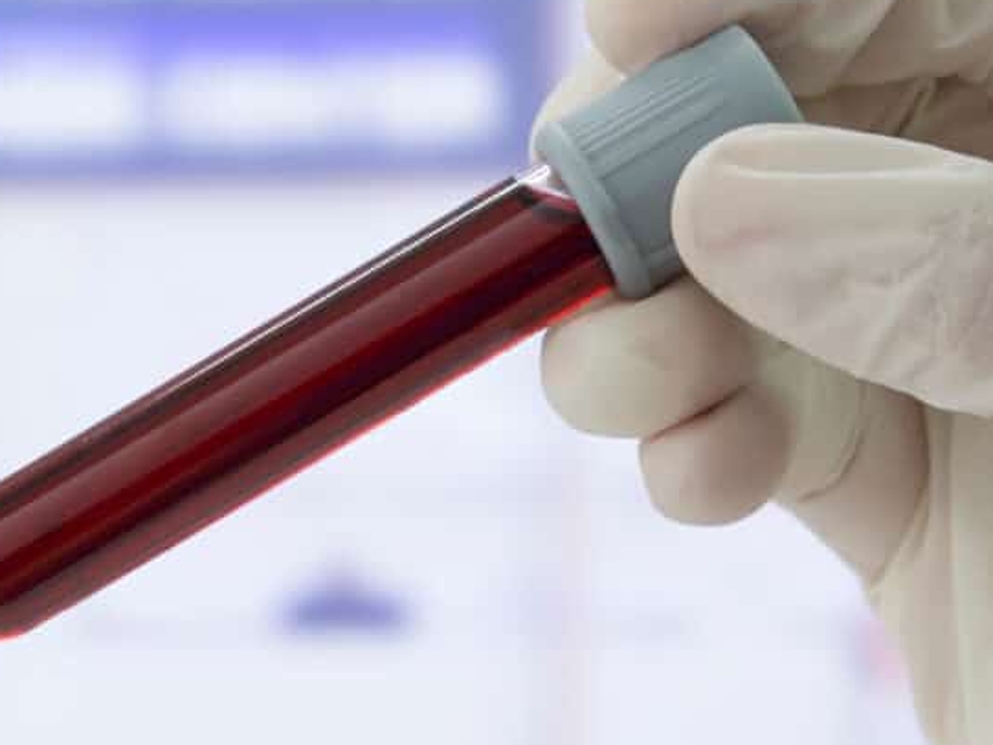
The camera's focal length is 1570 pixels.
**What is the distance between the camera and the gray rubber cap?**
5.1 inches

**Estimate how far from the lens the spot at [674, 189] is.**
5.0 inches

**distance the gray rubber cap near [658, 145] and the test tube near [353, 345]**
1.2 inches

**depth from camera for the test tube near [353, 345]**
4.9 inches

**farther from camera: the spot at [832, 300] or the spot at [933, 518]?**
The spot at [933, 518]

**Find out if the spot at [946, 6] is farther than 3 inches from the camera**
Yes

